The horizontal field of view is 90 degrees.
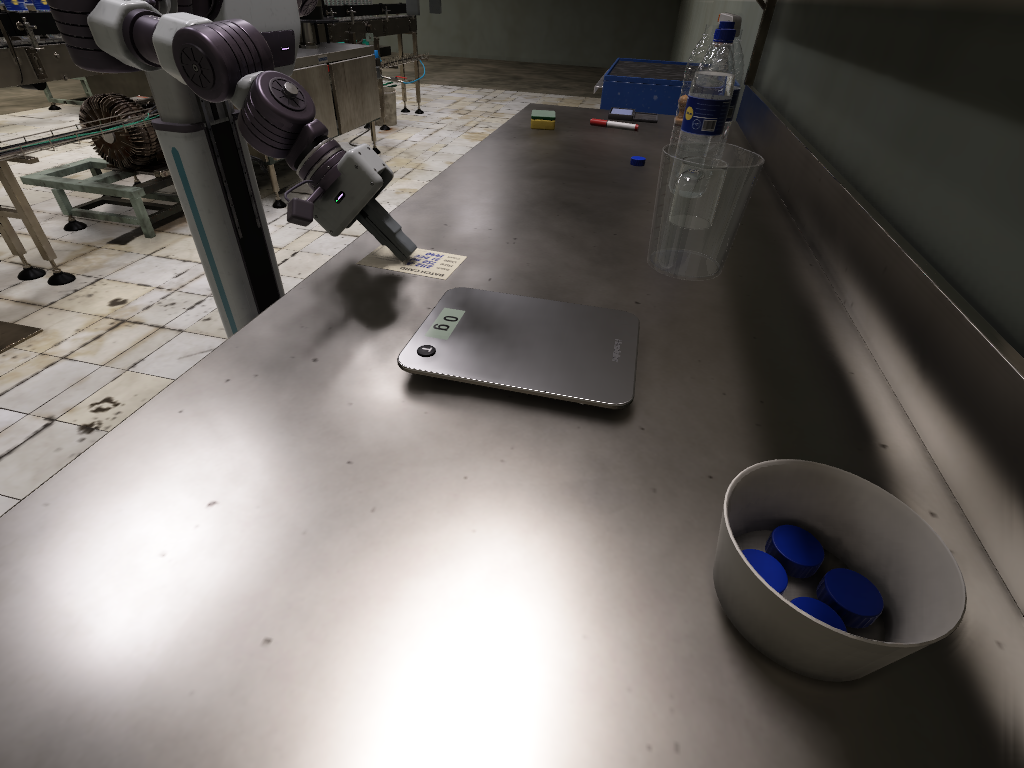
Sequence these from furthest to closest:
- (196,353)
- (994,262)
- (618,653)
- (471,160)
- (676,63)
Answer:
(676,63) → (196,353) → (471,160) → (994,262) → (618,653)

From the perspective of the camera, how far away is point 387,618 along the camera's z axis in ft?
0.98

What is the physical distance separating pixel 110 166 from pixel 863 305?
387.8 cm

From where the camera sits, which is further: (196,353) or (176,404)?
(196,353)

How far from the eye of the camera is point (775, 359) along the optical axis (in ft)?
1.75

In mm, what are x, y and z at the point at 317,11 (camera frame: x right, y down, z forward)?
(-1357, -2599, 3590)

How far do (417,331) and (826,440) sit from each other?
1.261 ft

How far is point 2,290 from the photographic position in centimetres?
237.6

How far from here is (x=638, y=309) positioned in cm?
60.8

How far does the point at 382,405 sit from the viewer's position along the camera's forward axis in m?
0.45

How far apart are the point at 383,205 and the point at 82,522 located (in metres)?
3.46

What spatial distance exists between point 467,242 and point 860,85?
2.058ft

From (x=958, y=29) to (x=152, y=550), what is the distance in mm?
869

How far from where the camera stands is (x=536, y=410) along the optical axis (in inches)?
17.88

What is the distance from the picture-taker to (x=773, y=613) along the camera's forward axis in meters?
0.27

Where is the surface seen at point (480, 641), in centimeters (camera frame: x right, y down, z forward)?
(-1.8, 14.6, 29.1)

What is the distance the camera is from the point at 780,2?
138.3cm

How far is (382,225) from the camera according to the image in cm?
65.6

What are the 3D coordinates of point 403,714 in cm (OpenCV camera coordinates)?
(-5.5, 16.7, 26.1)

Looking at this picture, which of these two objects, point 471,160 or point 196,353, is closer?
point 471,160

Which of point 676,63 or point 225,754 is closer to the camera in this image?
point 225,754

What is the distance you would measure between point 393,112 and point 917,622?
20.012ft

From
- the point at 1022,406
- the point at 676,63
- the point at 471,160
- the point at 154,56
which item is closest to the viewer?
the point at 1022,406
